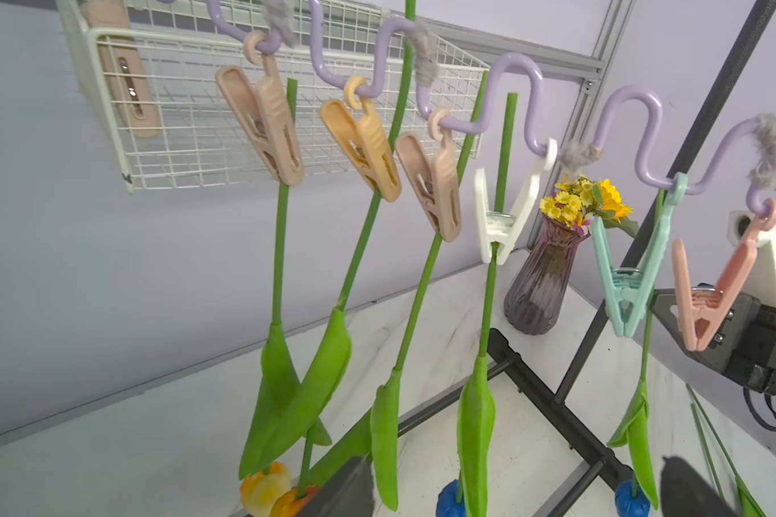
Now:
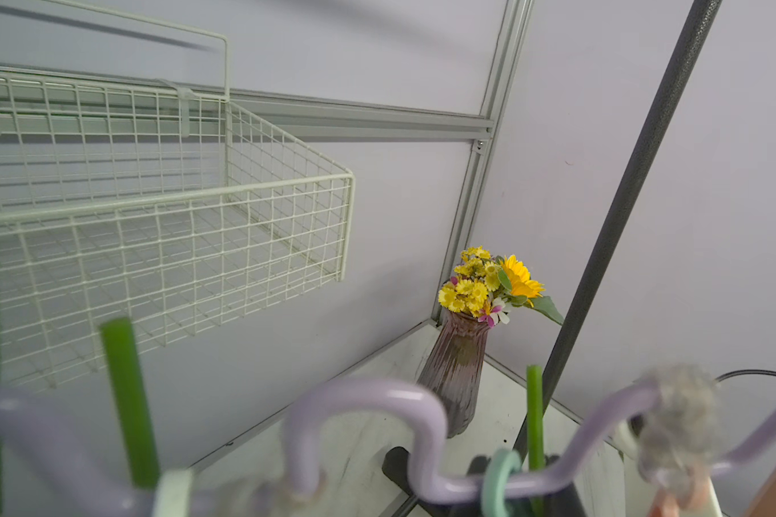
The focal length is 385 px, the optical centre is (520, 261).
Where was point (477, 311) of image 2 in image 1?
[570, 221]
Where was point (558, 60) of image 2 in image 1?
[674, 1]
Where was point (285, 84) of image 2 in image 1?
[443, 13]
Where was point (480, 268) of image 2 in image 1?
[577, 186]
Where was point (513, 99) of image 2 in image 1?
[625, 42]
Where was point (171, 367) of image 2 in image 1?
[348, 226]
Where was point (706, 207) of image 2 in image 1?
out of view
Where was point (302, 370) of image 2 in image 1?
[425, 259]
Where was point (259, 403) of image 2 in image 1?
[395, 276]
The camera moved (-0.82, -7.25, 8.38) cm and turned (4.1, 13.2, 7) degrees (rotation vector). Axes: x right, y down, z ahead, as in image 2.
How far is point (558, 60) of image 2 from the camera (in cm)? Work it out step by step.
Match in image 1: (674, 1)
Lens distortion: small, but non-square pixels can throw off triangulation
Depth by eye ≈ 62.8 cm
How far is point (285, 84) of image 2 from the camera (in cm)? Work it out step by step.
Match in image 1: (443, 13)
Lens distortion: small, but non-square pixels can throw off triangulation
Depth by eye ≈ 37.1 cm
